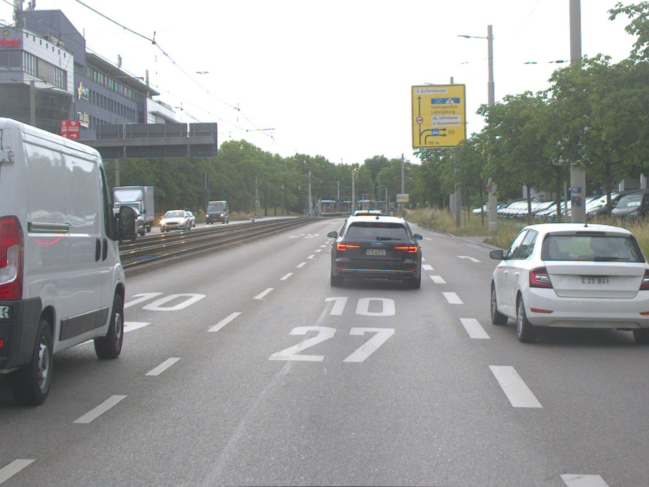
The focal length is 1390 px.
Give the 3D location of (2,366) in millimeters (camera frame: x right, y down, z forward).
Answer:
(-2168, 822, 9346)

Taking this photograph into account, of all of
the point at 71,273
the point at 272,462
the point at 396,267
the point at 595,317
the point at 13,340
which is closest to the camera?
the point at 272,462

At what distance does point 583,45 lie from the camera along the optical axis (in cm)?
4358

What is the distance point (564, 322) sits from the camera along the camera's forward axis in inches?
622

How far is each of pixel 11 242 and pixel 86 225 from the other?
2.57 m

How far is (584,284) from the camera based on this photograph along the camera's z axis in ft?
51.9

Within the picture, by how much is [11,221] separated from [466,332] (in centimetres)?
985

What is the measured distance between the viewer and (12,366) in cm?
941

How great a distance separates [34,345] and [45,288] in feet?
1.48

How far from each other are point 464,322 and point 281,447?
1048 centimetres

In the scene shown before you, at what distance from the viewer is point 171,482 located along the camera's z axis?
8078 mm

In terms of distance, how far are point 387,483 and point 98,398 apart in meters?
3.91

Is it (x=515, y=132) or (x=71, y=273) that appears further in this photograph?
(x=515, y=132)

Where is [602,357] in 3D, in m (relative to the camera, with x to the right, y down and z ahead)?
(3.16, 1.28, 15.79)

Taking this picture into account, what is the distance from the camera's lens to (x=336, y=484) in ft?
26.9

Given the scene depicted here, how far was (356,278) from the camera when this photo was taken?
26.7 meters

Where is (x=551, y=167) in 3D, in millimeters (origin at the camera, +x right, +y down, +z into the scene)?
(7632, -2527, 46694)

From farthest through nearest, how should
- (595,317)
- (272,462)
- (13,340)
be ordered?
1. (595,317)
2. (13,340)
3. (272,462)

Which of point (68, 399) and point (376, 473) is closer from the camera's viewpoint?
point (376, 473)

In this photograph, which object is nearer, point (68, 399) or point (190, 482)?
point (190, 482)

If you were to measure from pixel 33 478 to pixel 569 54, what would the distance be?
37.0 meters

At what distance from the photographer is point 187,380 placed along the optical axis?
1287 centimetres

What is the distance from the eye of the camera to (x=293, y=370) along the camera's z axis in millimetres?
13915
